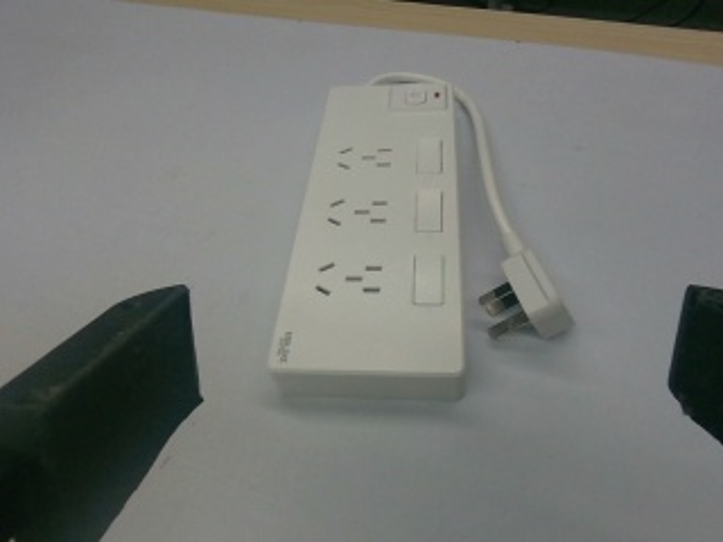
Input: If someone who confuses left with right were asked to point at the object on the right here, which would they point at, the plug at x=527, y=290 or the power strip at x=367, y=335?
A. the plug B. the power strip
Output: B
Input: If someone pokes the left side of the power strip at x=367, y=335 from the camera's perspective, does it slide farther or closer with respect to the plug at x=527, y=290?
A. closer B. farther
Output: A
